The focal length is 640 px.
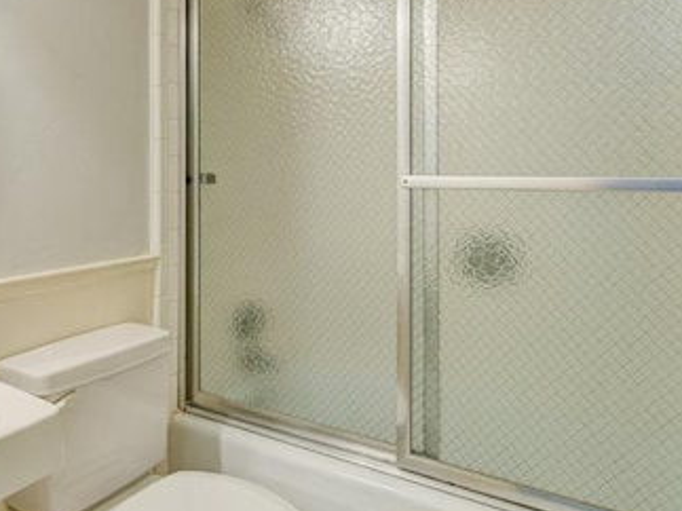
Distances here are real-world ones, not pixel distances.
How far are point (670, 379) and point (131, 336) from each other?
44.5 inches

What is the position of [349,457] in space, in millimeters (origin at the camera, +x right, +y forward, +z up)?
(5, 1678, -490)

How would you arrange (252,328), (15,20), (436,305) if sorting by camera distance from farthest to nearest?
(252,328), (436,305), (15,20)

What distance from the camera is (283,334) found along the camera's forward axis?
180 centimetres

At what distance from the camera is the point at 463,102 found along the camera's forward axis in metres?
1.47

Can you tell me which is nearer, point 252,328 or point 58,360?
point 58,360

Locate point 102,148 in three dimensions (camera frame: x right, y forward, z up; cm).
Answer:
(-62, 156, 28)

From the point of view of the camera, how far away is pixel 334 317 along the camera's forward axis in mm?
1719

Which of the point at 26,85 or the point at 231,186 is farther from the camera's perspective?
the point at 231,186

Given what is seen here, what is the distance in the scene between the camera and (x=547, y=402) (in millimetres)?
1496

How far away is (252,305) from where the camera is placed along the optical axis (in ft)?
6.01

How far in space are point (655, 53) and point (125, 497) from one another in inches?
57.8

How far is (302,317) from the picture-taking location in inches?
69.5

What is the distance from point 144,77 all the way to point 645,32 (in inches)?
46.8

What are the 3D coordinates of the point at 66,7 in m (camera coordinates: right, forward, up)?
(-0.66, 1.41, 0.60)

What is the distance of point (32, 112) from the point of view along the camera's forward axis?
52.6 inches

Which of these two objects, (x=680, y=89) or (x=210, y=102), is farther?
(x=210, y=102)

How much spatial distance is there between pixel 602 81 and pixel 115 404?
125 centimetres

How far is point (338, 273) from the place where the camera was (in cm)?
170

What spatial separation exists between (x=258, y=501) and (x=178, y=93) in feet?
3.63

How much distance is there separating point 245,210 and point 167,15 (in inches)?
24.2

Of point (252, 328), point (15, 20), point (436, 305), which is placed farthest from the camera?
point (252, 328)

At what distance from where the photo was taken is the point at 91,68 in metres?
1.50
